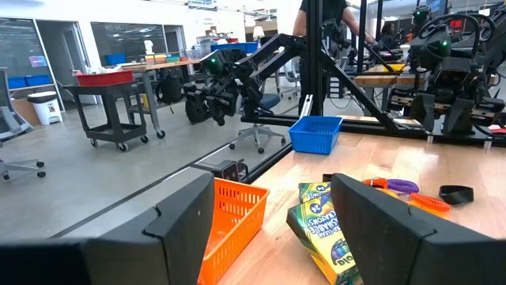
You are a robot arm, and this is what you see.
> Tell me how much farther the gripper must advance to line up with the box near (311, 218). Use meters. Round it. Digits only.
0.17
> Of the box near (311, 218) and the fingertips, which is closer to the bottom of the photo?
the box near (311, 218)
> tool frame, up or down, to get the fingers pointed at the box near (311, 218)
down
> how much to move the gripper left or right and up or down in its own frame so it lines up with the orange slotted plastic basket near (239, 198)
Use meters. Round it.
left 0.03 and down 0.17
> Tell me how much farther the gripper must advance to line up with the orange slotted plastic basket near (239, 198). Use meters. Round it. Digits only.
0.24
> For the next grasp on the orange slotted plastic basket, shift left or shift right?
left
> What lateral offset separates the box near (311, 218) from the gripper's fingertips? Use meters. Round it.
right 0.06
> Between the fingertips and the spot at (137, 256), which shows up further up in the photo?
the fingertips
